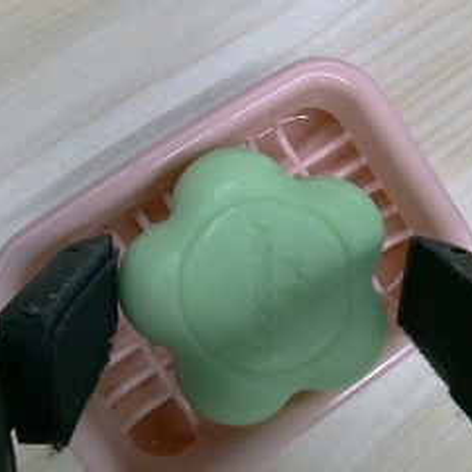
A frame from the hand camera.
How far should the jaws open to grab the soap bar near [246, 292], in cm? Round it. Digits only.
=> 6
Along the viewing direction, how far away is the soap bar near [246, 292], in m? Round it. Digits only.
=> 0.09
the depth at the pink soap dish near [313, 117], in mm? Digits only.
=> 135
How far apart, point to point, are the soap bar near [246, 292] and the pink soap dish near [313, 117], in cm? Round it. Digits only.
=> 7
